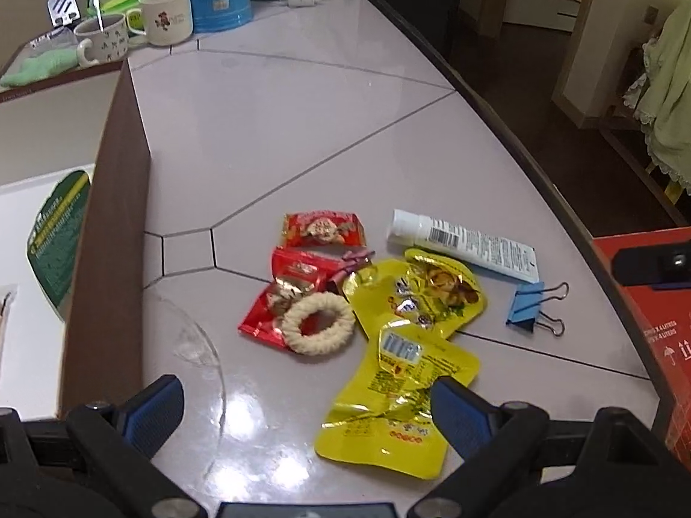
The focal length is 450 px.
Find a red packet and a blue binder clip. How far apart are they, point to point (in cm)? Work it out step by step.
Red packet: pixel (300, 274), depth ≈ 33.3 cm
Blue binder clip: pixel (531, 295), depth ≈ 33.5 cm
Gap across the image ≈ 18.8 cm
Depth gap = 33.5 − 33.3 = 0.2 cm
Distance = √(gap across the image² + depth gap²) = √(18.8² + 0.2²) = 18.8 cm
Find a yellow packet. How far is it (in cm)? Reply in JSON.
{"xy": [380, 420], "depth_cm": 27.0}
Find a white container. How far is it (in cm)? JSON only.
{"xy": [501, 255], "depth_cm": 35.9}
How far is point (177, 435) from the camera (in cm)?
27.5
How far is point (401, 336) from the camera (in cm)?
30.9
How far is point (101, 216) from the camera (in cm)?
25.5
